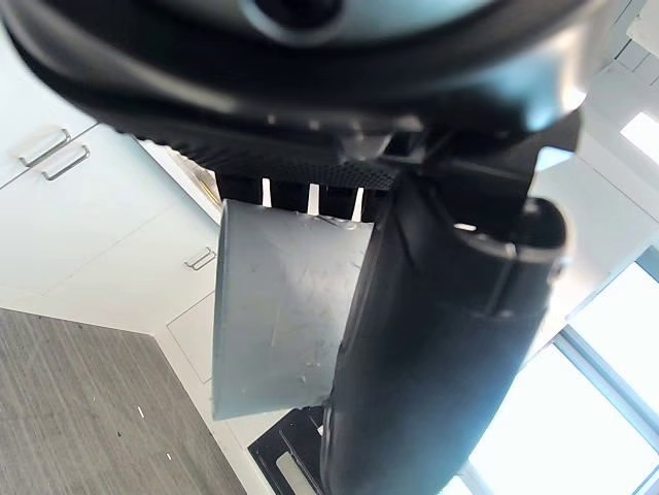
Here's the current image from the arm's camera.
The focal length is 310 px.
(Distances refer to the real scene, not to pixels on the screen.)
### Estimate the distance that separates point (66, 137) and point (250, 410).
107.9 centimeters.

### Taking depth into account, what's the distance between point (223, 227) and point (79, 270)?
142.9 centimeters.

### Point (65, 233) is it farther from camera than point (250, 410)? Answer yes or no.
Yes.

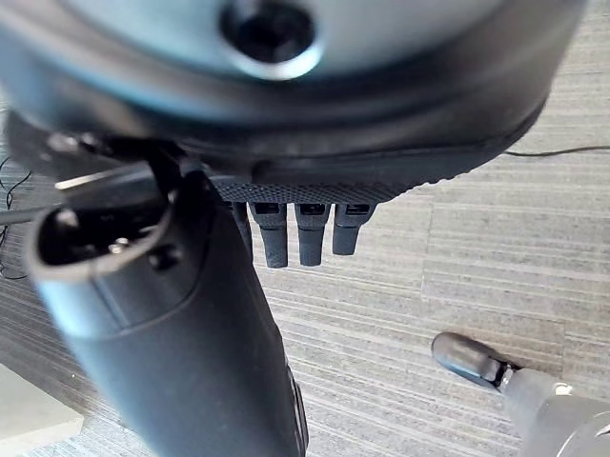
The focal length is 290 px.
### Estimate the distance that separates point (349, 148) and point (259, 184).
2.2 centimeters.

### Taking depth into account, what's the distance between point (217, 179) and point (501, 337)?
64.5 centimeters.

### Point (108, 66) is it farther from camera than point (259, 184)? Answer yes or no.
No.

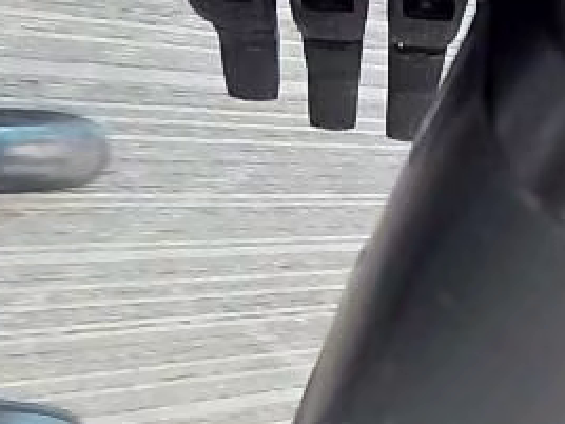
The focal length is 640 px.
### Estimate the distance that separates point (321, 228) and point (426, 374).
55.6 centimeters.

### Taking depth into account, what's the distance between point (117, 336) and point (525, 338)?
58.3 centimeters.

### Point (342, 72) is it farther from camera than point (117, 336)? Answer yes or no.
No.

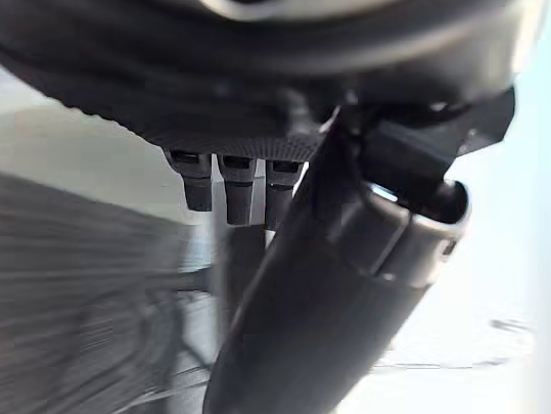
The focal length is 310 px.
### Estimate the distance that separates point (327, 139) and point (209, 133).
2.7 centimeters.

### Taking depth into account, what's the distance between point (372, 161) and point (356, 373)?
4.7 centimeters.

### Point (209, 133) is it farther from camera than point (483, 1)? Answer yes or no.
Yes.

